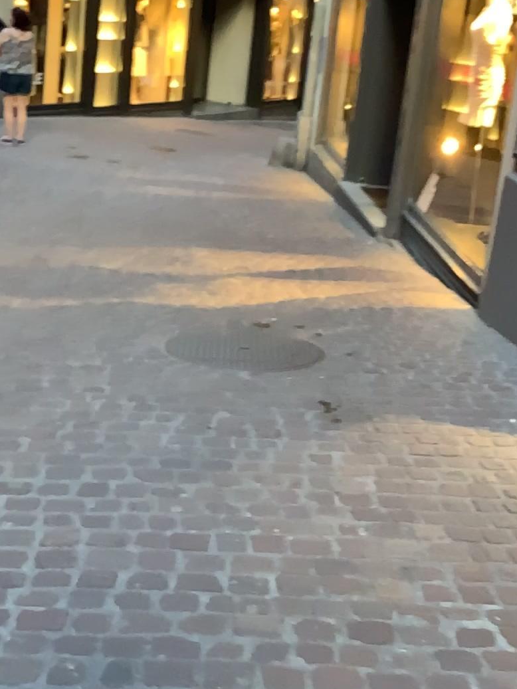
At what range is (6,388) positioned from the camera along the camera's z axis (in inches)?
153

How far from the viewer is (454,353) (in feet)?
15.9

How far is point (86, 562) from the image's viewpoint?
2.64m

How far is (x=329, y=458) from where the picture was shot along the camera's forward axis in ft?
11.3

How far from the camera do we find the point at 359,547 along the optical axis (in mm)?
2813

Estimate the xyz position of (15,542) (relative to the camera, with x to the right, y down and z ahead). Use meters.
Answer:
(-0.59, 0.48, 2.72)

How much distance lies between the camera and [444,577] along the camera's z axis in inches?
105

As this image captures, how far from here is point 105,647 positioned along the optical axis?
2.28 m

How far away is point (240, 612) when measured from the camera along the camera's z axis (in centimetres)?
245

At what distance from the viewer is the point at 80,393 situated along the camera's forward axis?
3895 millimetres
